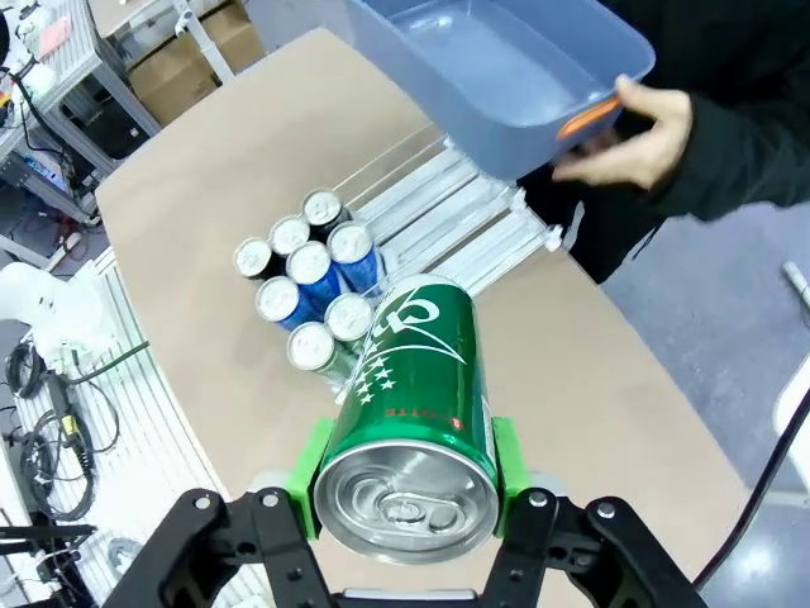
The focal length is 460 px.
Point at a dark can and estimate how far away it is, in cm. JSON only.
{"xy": [324, 212], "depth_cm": 54.3}
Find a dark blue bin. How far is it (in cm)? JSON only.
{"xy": [513, 75], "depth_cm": 44.4}
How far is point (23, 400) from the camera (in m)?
0.83
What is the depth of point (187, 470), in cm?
74.1
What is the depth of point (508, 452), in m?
0.12
